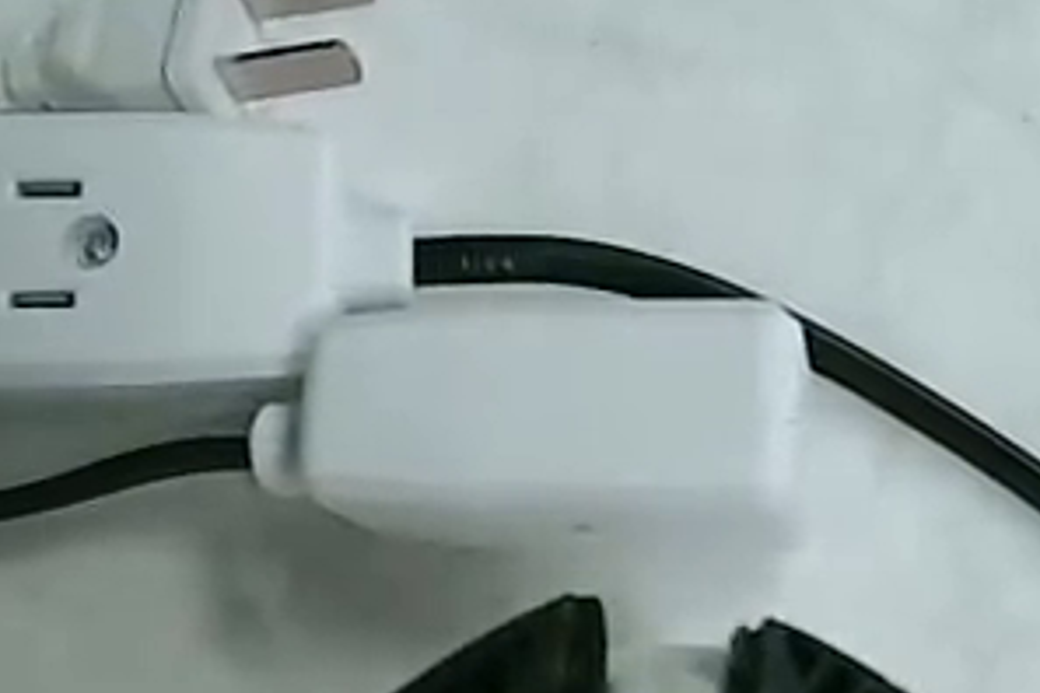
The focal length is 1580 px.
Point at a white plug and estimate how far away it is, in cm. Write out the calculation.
Location: (541, 418)
Edge pixels: (260, 414), (796, 414)
Apparent size = 796 - 260 = 536 px
Real size ~ 5.5 cm
Depth = focal length * real size / apparent size = 1580 * 5.5 / 536 = 16.2 cm
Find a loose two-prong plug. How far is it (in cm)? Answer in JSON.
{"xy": [169, 33], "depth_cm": 18.0}
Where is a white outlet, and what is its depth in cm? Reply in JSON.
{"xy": [106, 253], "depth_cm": 16.3}
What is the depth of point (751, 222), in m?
0.183
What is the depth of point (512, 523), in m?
0.154
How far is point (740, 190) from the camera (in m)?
0.184
